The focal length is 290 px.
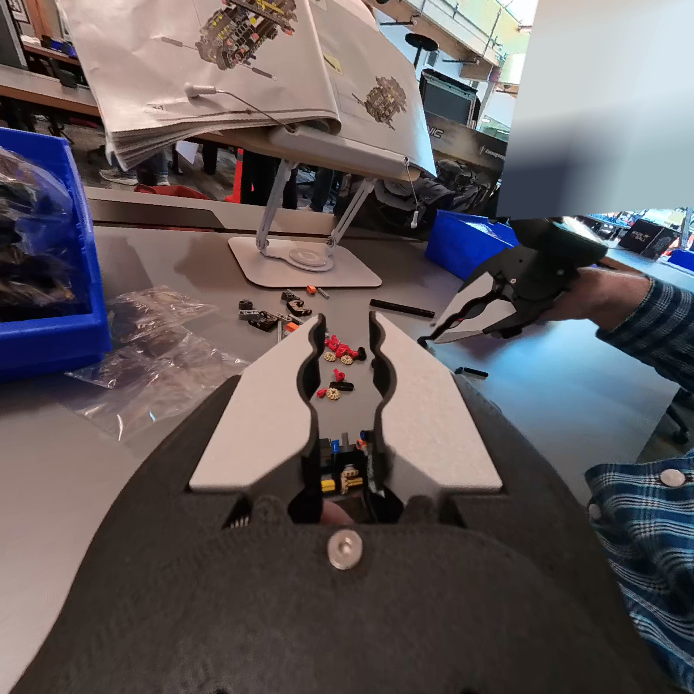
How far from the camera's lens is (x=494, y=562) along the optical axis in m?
0.047

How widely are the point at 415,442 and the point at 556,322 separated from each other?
64.3 centimetres

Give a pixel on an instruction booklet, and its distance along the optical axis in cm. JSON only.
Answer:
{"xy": [225, 75], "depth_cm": 26.9}

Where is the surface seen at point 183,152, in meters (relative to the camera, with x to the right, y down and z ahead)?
(-1.904, -2.266, 3.389)

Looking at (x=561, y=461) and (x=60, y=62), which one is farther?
(x=60, y=62)

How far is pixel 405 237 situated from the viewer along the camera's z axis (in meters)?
0.787

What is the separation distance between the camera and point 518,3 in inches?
173.68

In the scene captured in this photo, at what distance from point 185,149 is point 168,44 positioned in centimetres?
410.3

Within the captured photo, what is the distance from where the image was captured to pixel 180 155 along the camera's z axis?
11.999ft

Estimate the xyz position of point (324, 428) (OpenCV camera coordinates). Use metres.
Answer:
(-0.019, 0.067, 0.238)

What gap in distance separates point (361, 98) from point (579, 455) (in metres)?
0.496

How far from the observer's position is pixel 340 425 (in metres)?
0.244

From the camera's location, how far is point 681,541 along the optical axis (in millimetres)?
163

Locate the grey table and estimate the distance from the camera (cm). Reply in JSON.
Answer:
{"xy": [544, 394], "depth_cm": 36.1}

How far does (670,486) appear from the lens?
0.186 m

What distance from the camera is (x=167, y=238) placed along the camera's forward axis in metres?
0.425

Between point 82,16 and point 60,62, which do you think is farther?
point 60,62

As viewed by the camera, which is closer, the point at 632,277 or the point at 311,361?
the point at 311,361

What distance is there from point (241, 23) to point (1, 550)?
1.401 ft
